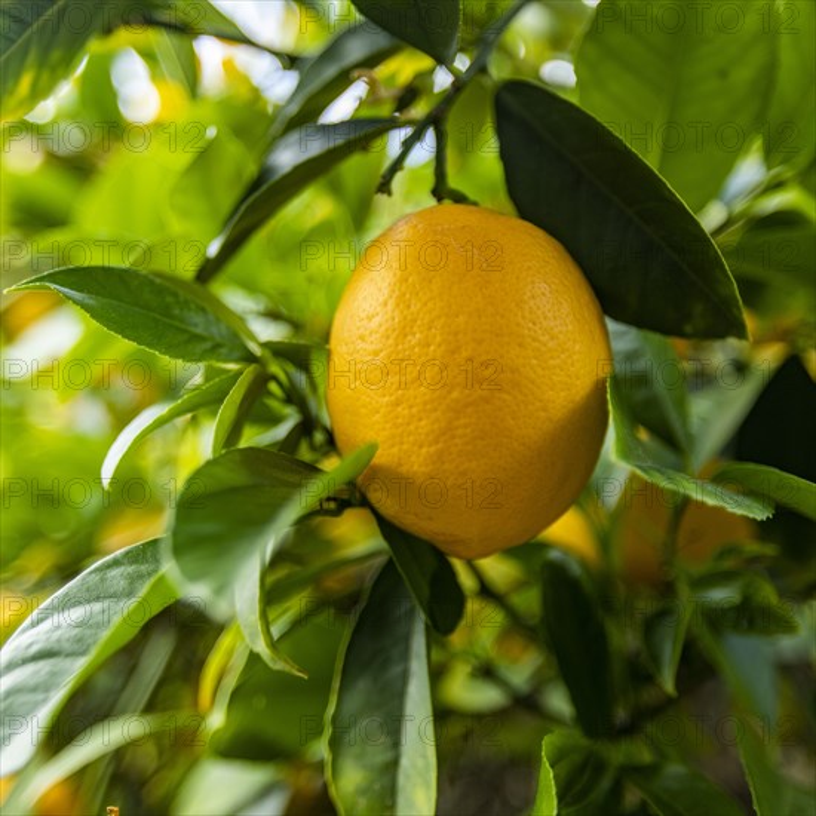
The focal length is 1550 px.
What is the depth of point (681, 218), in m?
0.360
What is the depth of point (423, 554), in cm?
38.2
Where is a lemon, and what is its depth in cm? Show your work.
Location: (469, 377)
Opposite edges: (451, 205), (487, 552)
Size in the image = √((487 - 451)² + (552 - 205)²) = 349 px
Physical size ≈ 7.9 cm
Depth = focal length × physical size / size in the image = 1550 × 7.9 / 349 = 35.1 cm
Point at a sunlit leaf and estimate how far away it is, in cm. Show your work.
Location: (144, 312)
Opposite edges: (28, 279), (251, 353)
Size in the image = √((251 - 28)² + (353 - 279)²) = 235 px
Physical size ≈ 5.5 cm
Depth = focal length × physical size / size in the image = 1550 × 5.5 / 235 = 36.3 cm
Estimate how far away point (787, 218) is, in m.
0.436
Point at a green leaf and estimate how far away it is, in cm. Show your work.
Location: (614, 218)
Opposite edges: (499, 91), (724, 334)
Size in the image = √((724 - 499)² + (334 - 91)²) = 331 px
Physical size ≈ 8.0 cm
Depth = focal length × physical size / size in the image = 1550 × 8.0 / 331 = 37.5 cm
